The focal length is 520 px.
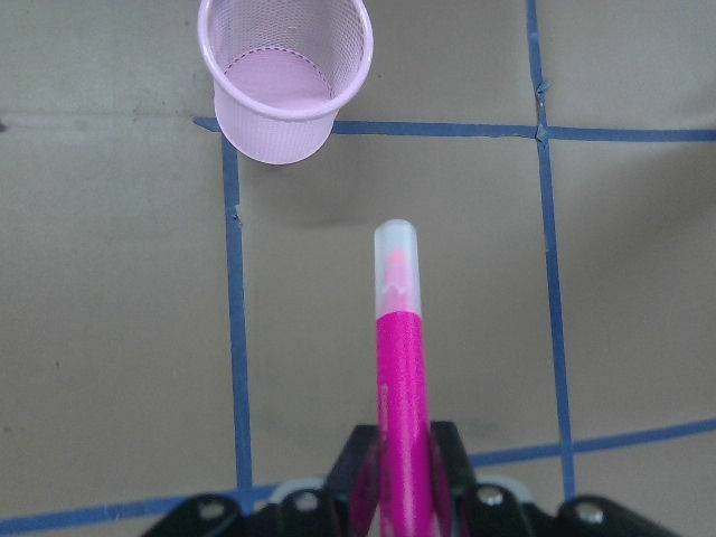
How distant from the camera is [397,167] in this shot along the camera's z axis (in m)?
0.380

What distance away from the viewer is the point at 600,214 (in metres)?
0.416

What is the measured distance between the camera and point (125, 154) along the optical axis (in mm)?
339

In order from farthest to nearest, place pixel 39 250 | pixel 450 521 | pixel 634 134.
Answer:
pixel 634 134 > pixel 39 250 > pixel 450 521

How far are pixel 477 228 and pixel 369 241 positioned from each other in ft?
0.275

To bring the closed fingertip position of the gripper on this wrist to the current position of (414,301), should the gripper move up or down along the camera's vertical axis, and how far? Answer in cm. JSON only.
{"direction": "up", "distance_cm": 4.7}

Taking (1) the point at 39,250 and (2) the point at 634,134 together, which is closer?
(1) the point at 39,250

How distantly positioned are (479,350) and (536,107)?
0.641 ft

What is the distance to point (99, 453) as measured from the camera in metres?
0.325

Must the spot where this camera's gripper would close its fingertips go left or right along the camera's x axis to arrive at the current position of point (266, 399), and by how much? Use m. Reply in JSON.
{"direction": "left", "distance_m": 0.075}

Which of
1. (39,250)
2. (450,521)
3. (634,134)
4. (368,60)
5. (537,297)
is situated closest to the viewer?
(450,521)

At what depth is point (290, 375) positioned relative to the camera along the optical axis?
0.354 meters

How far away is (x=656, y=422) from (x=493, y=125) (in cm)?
27.0

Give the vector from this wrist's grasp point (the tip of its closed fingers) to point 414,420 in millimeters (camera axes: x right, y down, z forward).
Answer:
(4, -14, -12)

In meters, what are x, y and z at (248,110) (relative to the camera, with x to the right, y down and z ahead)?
(-0.057, -0.081, 0.265)

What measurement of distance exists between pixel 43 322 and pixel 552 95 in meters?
0.399

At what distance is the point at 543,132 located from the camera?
0.408m

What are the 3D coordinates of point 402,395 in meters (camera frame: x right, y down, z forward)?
(0.012, 0.037, 0.152)

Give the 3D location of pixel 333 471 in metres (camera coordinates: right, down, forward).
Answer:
(-0.006, 0.050, 0.127)

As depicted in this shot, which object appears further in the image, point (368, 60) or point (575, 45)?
point (575, 45)

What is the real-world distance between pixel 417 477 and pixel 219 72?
0.212 m

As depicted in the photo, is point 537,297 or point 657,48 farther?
point 657,48

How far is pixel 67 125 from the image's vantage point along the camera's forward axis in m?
0.333

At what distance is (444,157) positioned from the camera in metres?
0.389

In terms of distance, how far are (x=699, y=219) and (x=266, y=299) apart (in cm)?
36.5

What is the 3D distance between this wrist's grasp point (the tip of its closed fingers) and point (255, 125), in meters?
0.198

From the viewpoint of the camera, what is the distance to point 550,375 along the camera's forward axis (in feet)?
1.305
